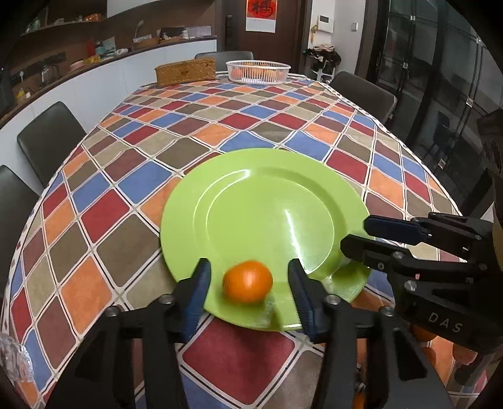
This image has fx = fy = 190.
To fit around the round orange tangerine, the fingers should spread 3.6 cm.
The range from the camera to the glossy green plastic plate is 21.6 cm.
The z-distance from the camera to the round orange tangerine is 12.2 cm.
